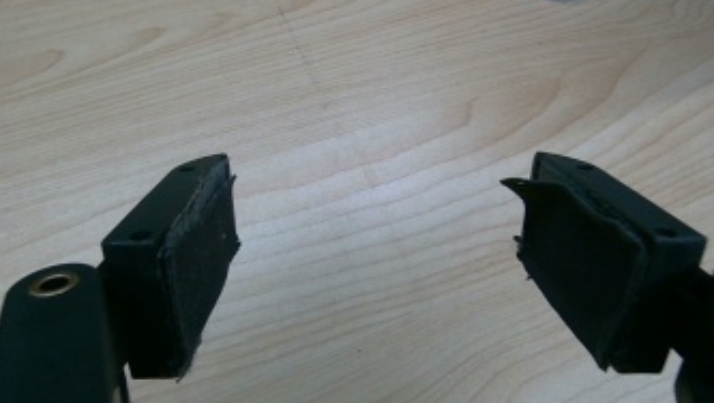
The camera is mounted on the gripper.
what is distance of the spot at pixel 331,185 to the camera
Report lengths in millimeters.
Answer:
I'd estimate 202 mm.
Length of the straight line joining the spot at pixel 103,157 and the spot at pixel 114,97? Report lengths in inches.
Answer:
Somewhere around 1.3 in.
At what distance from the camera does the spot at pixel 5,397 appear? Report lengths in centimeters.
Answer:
It's 5.1 cm away.
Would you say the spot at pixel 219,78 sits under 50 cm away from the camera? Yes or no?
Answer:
Yes.
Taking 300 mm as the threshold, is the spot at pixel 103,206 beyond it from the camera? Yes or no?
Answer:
No.
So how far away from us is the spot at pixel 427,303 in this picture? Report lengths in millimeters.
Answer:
Somewhere near 181 mm.
